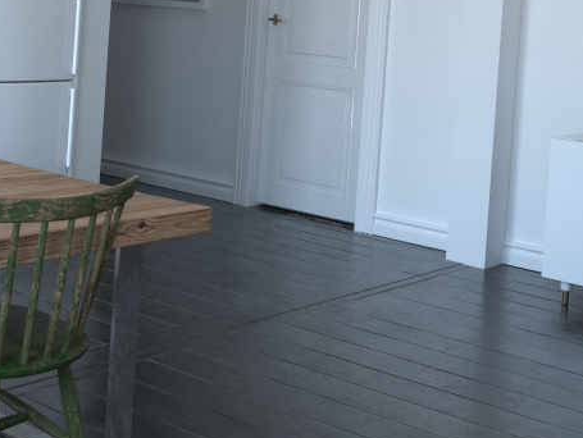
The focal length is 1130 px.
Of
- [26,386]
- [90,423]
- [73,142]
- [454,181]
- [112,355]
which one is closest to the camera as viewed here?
[112,355]

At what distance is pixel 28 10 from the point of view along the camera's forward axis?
4.94 meters

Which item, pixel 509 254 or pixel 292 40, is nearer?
pixel 509 254

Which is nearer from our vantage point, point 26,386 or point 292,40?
point 26,386

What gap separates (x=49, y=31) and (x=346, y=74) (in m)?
1.91

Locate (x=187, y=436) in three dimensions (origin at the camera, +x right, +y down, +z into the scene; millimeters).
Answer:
(-294, 607, 3403)

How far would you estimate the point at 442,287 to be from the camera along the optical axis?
17.2ft

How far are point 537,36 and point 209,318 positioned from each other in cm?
221

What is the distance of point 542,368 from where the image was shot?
4.18 m

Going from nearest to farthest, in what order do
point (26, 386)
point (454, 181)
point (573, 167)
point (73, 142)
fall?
point (26, 386)
point (573, 167)
point (73, 142)
point (454, 181)

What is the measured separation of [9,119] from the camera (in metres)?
4.99

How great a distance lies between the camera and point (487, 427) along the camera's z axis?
3.60 meters

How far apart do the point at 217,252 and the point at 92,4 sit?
1.35 m

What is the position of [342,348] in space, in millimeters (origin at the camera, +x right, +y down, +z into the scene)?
(190, 465, 4272)

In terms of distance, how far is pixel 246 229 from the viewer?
619 cm

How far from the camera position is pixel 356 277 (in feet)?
17.5

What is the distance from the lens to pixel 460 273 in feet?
18.1

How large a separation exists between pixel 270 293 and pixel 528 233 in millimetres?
1472

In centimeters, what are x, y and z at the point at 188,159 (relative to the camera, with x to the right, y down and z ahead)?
(-64, -37, 715)

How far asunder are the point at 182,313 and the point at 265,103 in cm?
242

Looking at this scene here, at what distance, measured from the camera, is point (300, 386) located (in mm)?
3859

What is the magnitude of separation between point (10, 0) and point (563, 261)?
265cm

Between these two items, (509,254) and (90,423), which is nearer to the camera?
(90,423)
